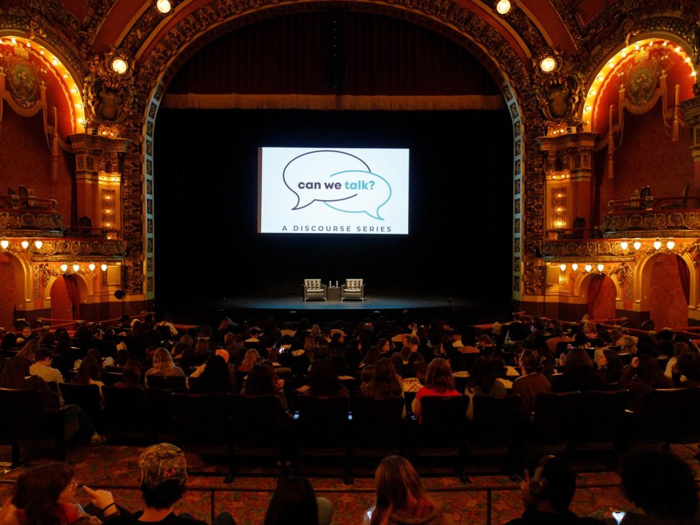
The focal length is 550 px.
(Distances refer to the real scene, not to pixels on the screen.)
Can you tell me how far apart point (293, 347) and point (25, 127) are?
11.1 meters

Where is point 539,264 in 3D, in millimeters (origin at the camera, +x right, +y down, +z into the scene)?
(5756, 52, 17043)

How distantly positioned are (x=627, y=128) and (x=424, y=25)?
685 cm

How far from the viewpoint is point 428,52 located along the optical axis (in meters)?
18.0

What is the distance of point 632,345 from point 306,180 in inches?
468

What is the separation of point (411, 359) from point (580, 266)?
11017 mm

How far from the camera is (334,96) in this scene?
17.7 meters

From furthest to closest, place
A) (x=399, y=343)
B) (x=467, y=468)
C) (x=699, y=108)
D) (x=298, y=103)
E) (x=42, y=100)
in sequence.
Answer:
(x=298, y=103) → (x=42, y=100) → (x=699, y=108) → (x=399, y=343) → (x=467, y=468)

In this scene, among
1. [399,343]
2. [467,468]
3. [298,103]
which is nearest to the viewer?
[467,468]

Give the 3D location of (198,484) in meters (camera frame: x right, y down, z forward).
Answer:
(-1.28, 1.87, 4.63)

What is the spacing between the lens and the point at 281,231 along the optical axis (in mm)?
17644

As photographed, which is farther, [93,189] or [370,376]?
[93,189]

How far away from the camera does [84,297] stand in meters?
15.6

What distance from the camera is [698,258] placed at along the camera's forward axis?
41.7 feet

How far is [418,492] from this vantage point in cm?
249

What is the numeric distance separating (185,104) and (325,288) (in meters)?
7.47

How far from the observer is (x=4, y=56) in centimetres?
1368

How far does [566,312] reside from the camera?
53.6ft

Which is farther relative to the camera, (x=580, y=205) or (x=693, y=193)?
(x=580, y=205)

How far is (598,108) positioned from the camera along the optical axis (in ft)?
53.5

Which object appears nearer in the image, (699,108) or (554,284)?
(699,108)

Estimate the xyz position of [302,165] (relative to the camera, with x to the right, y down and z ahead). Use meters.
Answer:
(-1.52, -3.11, 17.79)

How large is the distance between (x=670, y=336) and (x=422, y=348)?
12.4 ft
